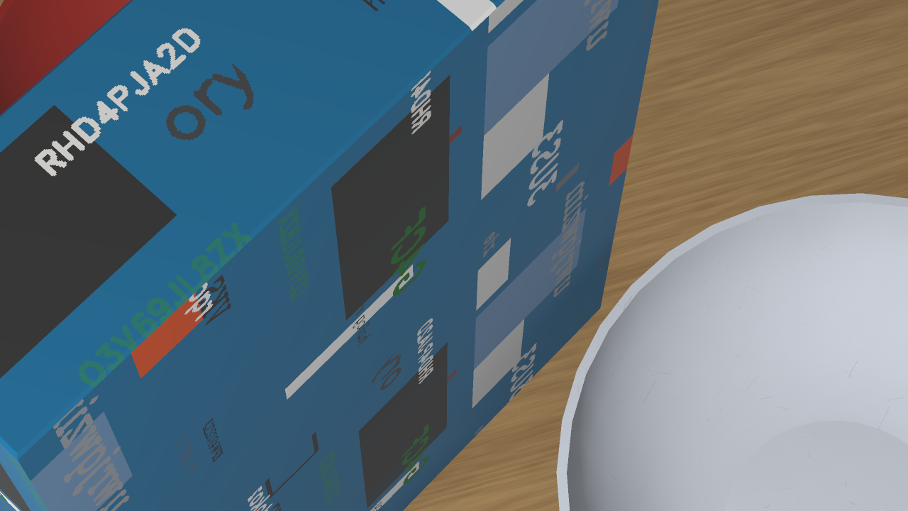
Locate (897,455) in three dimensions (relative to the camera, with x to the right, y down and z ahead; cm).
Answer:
(14.2, 6.4, 67.8)

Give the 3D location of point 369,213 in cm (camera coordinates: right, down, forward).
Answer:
(-1.8, -0.9, 45.2)

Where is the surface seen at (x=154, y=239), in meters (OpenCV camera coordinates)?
(-0.058, -0.003, 0.407)

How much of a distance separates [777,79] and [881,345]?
10.7cm

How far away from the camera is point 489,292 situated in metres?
0.57

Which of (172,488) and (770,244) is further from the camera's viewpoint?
(770,244)

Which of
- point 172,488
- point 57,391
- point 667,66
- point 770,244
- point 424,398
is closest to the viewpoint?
point 57,391

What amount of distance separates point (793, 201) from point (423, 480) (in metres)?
0.14

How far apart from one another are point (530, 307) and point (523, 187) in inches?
3.87

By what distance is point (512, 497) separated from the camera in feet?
2.22

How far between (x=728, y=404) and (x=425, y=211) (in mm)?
229

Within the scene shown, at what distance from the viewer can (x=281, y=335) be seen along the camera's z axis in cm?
46.1

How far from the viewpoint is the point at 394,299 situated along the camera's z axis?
0.51m

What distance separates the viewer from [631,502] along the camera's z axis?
2.158ft

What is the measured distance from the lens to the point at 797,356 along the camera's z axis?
2.246 feet

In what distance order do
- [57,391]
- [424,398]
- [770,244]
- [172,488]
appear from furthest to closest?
[770,244] → [424,398] → [172,488] → [57,391]

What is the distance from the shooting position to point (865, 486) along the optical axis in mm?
674

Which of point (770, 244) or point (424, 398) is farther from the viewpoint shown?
point (770, 244)

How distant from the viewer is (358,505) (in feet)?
2.04

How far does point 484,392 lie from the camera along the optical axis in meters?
0.65

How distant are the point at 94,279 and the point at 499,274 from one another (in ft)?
0.61

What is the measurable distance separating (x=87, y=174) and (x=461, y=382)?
0.743 ft
